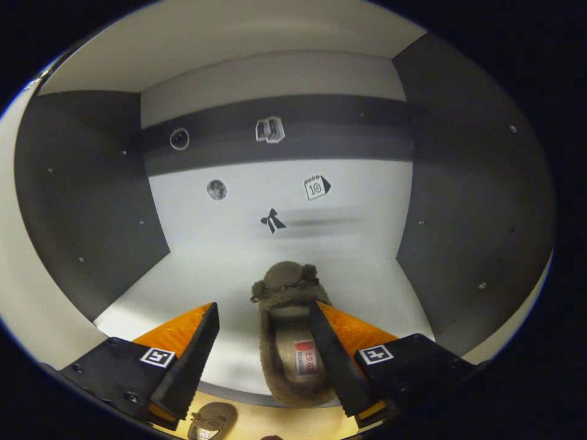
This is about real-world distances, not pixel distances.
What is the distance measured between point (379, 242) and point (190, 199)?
397 mm

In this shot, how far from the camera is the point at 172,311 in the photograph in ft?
0.772

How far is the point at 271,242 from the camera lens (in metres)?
0.386

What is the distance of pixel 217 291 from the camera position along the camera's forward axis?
300 millimetres

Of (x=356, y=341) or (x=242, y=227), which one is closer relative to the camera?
(x=356, y=341)

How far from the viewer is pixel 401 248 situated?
34.2cm

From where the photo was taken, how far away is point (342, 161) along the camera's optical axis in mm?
311

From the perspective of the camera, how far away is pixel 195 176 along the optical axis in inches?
13.11

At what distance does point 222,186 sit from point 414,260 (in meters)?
0.378

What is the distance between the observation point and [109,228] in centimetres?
23.0

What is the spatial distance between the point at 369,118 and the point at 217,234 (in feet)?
1.278

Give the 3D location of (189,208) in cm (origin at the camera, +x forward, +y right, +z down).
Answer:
(36.4, -21.5, -2.8)

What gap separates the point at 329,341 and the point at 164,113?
1.522 ft

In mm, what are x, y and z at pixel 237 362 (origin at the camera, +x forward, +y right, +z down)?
(164, -56, 191)

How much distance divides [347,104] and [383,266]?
0.346m

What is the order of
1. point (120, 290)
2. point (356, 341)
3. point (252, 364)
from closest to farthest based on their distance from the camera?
1. point (356, 341)
2. point (252, 364)
3. point (120, 290)

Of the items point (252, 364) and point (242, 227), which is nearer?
point (252, 364)

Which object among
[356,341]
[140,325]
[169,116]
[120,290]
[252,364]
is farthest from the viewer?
[169,116]

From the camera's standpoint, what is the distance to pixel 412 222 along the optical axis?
0.996ft

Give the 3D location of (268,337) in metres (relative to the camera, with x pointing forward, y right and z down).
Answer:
(0.137, -0.017, 0.113)

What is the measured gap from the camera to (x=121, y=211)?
0.861 ft

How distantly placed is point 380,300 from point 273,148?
334mm

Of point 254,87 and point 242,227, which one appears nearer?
point 254,87
